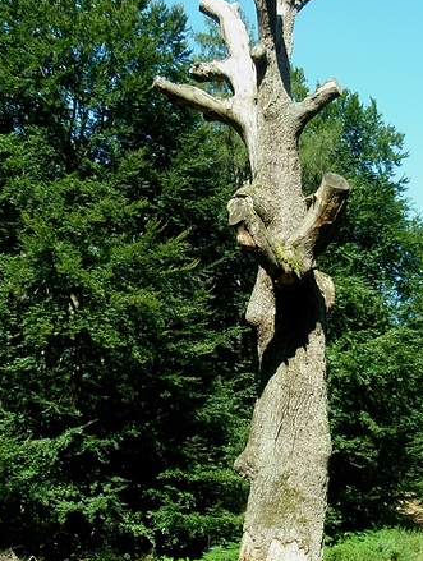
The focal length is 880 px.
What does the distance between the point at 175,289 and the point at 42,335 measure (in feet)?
13.8

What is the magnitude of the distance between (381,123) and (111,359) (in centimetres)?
1498

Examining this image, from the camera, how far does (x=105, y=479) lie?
2262 cm

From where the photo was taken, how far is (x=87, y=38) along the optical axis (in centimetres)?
2438

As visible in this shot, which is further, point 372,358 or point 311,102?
point 372,358

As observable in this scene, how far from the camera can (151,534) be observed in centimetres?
2211

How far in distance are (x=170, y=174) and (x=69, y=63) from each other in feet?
13.6

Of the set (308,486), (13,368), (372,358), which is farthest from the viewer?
(372,358)

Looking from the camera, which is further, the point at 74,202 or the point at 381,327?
the point at 381,327

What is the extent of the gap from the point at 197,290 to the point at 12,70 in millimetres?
7871

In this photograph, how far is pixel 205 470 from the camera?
75.8 ft

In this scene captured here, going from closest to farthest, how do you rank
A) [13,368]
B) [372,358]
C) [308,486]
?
[308,486]
[13,368]
[372,358]

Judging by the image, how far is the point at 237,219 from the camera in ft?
29.3

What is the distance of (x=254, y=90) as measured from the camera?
11.7 metres

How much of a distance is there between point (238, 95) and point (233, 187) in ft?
49.5

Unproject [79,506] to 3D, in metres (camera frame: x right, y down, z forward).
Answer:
(-3.15, 5.43, 21.23)

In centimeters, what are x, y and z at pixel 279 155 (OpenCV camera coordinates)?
(84, -155, 1081)

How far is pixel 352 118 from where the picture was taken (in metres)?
31.9

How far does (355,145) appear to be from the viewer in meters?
31.9

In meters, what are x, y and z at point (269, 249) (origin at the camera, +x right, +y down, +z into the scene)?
(0.60, -0.32, 9.11)

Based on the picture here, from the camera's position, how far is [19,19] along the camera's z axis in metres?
25.0

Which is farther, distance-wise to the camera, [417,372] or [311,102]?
[417,372]

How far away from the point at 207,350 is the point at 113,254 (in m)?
3.87
